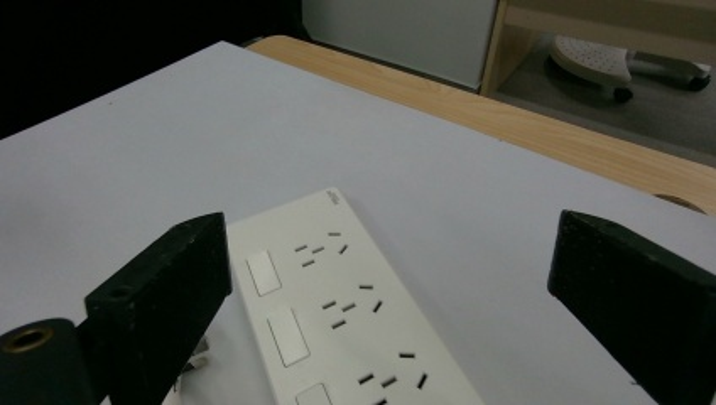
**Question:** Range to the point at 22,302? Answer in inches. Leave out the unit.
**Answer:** 9.4

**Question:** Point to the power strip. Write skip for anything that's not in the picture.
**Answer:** 338,313

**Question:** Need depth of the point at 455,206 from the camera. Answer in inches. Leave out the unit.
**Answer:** 11.2

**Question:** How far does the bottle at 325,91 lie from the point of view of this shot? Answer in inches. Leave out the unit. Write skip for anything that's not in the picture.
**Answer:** skip

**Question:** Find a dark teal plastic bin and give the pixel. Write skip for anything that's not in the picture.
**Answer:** skip

